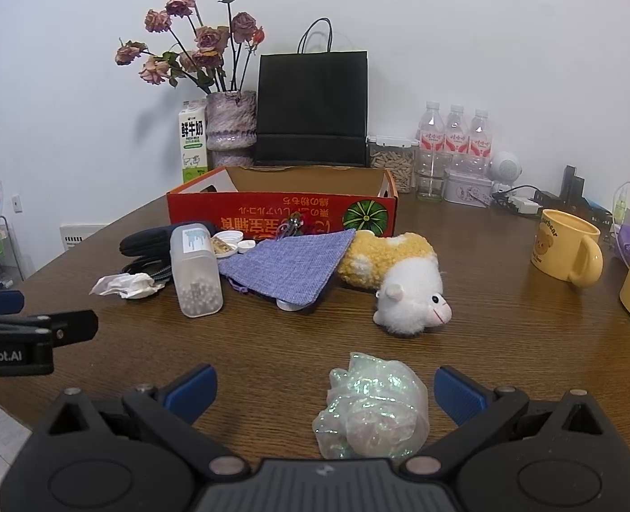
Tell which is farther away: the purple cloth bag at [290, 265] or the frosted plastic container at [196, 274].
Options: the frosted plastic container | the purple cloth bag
the purple cloth bag
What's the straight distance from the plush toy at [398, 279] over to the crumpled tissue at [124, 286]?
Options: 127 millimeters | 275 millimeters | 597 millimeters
275 millimeters
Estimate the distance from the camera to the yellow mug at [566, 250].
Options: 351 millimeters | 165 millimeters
351 millimeters
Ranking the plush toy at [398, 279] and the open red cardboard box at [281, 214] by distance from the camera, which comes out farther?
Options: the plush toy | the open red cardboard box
the open red cardboard box
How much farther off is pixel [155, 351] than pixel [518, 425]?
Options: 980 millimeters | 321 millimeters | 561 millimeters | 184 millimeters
184 millimeters
